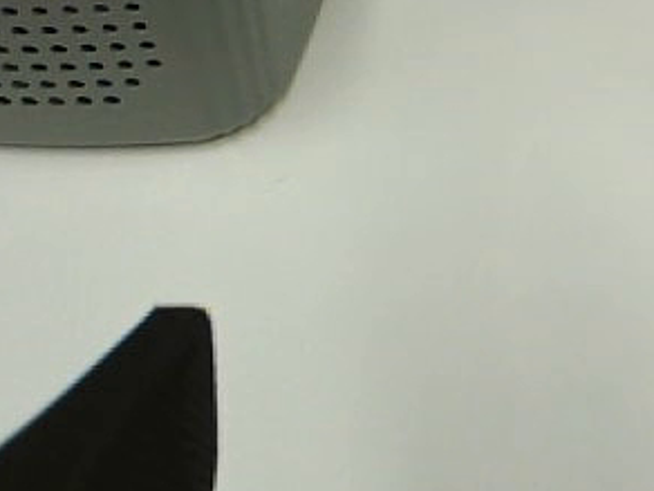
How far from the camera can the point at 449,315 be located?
404 millimetres

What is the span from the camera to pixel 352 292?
414 millimetres

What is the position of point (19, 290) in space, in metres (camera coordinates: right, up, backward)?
(-0.113, -0.015, -0.432)

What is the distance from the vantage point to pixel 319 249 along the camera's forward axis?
1.394 ft

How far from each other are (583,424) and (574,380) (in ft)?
0.05

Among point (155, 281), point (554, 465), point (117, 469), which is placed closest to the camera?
point (117, 469)

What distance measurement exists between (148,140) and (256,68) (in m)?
0.05

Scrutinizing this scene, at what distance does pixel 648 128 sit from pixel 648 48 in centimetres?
4.4

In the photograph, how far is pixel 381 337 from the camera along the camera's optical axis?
403mm

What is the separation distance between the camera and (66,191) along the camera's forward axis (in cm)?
45.4

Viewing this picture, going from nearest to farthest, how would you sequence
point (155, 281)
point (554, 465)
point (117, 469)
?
point (117, 469), point (554, 465), point (155, 281)

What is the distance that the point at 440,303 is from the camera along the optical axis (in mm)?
407

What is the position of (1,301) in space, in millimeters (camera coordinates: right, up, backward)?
(-119, -19, -431)

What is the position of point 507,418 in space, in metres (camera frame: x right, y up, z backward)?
(0.061, -0.058, -0.382)

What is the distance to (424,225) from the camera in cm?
42.5

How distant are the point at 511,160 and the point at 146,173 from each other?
0.15 m

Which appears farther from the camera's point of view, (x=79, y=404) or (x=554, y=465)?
(x=554, y=465)

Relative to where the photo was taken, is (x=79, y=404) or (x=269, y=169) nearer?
(x=79, y=404)

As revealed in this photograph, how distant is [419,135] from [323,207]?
1.98 inches

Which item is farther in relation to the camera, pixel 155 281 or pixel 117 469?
pixel 155 281

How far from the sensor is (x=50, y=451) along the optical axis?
0.09m

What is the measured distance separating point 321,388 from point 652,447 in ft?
0.37

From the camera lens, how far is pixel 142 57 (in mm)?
396
